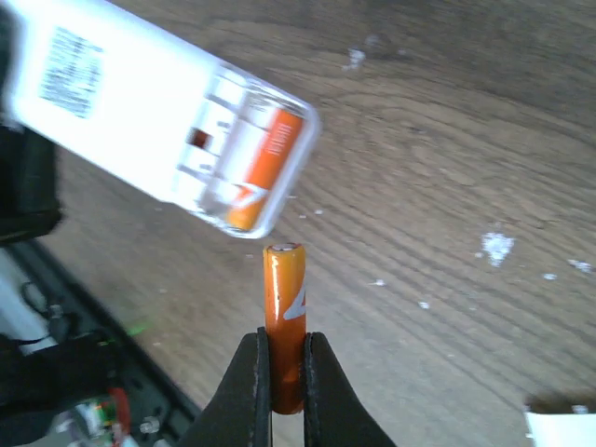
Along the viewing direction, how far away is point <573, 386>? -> Roughly 20.7 cm
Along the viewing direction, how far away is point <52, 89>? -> Roughly 12.5 cm
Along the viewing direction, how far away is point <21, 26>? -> Roughly 12.1 cm
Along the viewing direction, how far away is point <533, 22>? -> Roughly 21.4 cm
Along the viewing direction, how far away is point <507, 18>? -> Roughly 22.0 cm
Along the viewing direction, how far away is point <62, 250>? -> Roughly 42.5 cm
